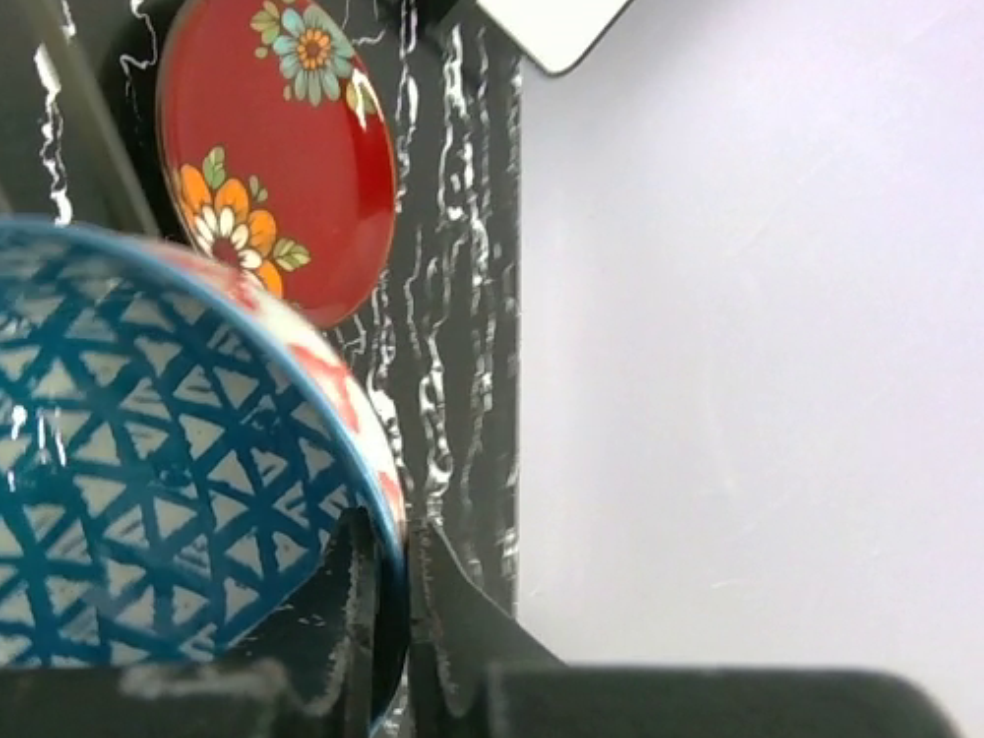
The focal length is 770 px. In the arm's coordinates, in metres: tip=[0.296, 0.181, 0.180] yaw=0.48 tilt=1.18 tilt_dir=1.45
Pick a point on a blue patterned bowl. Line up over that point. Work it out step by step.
Blue patterned bowl: pixel (89, 459)
Where the gripper would land: (257, 521)
Gap right in the image ~ -0.021 m
Gap up in the image ~ 0.013 m
Image right, in the arm's axes = (cos(yaw), sin(yaw)) = (cos(0.48), sin(0.48)) = (0.887, 0.462)
Image up, in the arm's axes = (-sin(yaw), cos(yaw)) = (-0.462, 0.887)
Move = gap right * image right + gap up * image up = -0.021 * (0.887, 0.462) + 0.013 * (-0.462, 0.887) = (-0.025, 0.002) m
Target = tip + move = (0.296, 0.181) + (-0.025, 0.002) = (0.271, 0.183) m
Length of the move = sqrt((-0.025)**2 + 0.002**2) = 0.025 m
Lined up to begin with (within 0.02 m)? 0.025 >= 0.02, so no
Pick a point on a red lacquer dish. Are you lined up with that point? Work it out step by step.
Red lacquer dish: pixel (272, 134)
Where the gripper would land: (257, 521)
Gap right in the image ~ 0.135 m
Gap up in the image ~ 0.158 m
Image right, in the arm's axes = (cos(yaw), sin(yaw)) = (cos(0.48), sin(0.48)) = (0.887, 0.462)
Image up, in the arm's axes = (-sin(yaw), cos(yaw)) = (-0.462, 0.887)
Move = gap right * image right + gap up * image up = 0.135 * (0.887, 0.462) + 0.158 * (-0.462, 0.887) = (0.047, 0.203) m
Target = tip + move = (0.296, 0.181) + (0.047, 0.203) = (0.343, 0.384) m
Length of the move = sqrt(0.047**2 + 0.203**2) = 0.208 m
Lined up (within 0.02 m)? 0.208 >= 0.02, so no
